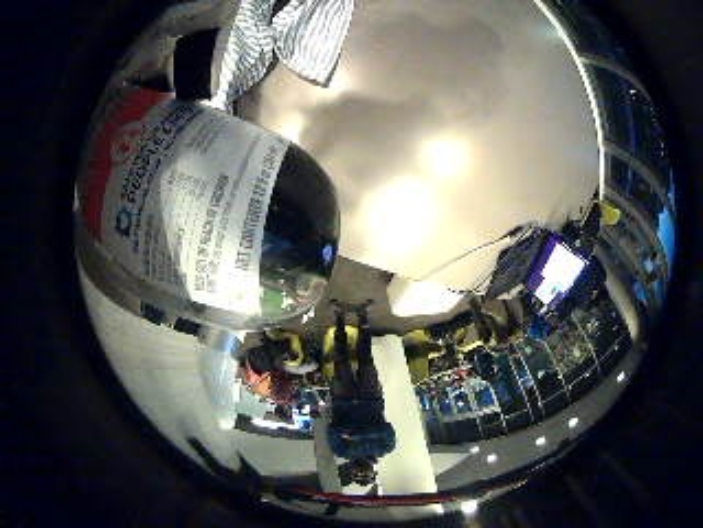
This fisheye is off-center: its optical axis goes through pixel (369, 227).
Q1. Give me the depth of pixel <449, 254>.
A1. 16.1 in

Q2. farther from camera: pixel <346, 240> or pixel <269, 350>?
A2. pixel <269, 350>

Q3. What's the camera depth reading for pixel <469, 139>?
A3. 10.3 in

